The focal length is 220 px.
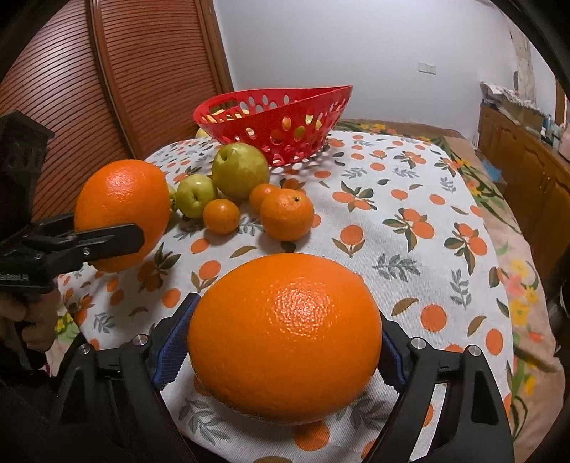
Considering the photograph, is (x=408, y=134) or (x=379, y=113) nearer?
(x=408, y=134)

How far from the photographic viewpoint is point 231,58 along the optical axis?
5.635ft

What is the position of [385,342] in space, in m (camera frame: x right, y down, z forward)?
(0.042, 0.042, 0.072)

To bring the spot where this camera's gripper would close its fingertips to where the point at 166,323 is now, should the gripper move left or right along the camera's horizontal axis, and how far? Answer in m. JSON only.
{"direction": "left", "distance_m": 0.050}

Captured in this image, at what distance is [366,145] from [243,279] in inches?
13.30

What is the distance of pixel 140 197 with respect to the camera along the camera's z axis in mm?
123

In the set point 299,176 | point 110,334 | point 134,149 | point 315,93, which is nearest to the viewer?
point 110,334

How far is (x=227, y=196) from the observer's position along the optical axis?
0.253 metres

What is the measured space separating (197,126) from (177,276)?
1.159 metres

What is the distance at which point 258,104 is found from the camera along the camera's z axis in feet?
1.247

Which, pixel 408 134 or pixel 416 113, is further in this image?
pixel 416 113

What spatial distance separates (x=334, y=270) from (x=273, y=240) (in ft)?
0.406

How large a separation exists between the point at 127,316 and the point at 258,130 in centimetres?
23.4

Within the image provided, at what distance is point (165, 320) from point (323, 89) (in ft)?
1.350

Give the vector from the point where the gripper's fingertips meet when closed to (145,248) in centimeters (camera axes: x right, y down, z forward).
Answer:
(-9.5, -2.8, 0.5)

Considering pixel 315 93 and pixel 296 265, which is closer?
pixel 296 265

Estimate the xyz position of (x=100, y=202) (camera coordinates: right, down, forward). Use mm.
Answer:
(-114, -22, 104)

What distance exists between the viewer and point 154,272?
194 millimetres

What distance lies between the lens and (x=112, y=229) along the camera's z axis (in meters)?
0.104

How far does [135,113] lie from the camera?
697mm

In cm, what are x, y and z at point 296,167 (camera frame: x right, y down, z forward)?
(2.4, -9.6, 29.5)

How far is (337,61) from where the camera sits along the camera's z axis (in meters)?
1.472

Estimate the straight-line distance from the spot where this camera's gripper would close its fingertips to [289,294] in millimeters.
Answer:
63

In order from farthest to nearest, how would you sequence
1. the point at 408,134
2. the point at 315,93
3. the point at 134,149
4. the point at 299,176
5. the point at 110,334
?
the point at 408,134, the point at 134,149, the point at 315,93, the point at 299,176, the point at 110,334

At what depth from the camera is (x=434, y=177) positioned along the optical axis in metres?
0.236

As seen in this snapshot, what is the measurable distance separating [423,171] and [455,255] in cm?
15.2

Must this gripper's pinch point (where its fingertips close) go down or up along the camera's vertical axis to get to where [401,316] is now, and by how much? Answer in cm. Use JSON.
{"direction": "down", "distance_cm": 1.9}
